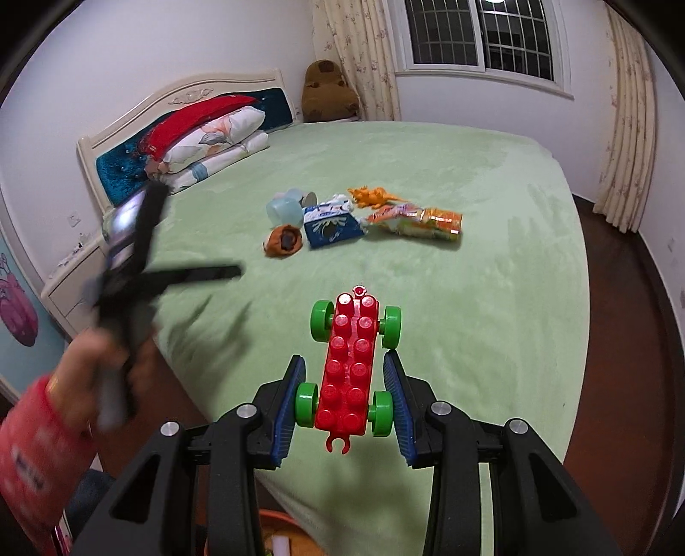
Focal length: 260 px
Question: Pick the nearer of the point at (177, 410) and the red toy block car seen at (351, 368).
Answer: the red toy block car seen at (351, 368)

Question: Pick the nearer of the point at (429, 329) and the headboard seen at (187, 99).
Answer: the point at (429, 329)

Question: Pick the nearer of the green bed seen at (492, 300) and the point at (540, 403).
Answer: the point at (540, 403)

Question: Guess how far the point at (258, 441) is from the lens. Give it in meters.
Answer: roughly 0.064 meters

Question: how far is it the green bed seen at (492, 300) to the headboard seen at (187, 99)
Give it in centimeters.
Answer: roughly 210.3 centimeters

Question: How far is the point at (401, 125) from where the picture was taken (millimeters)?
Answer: roughly 1314 millimeters

